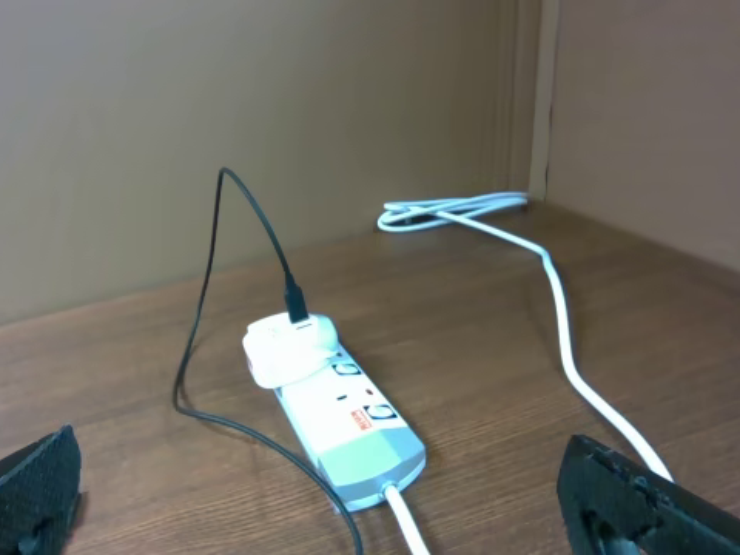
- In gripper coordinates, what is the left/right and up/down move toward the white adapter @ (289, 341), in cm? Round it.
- Left 2 cm; down 12 cm
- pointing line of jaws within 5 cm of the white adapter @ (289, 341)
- No
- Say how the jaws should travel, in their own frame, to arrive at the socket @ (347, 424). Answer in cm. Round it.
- Right 2 cm; down 15 cm; forward 18 cm
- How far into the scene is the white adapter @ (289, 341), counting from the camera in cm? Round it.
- About 36 cm
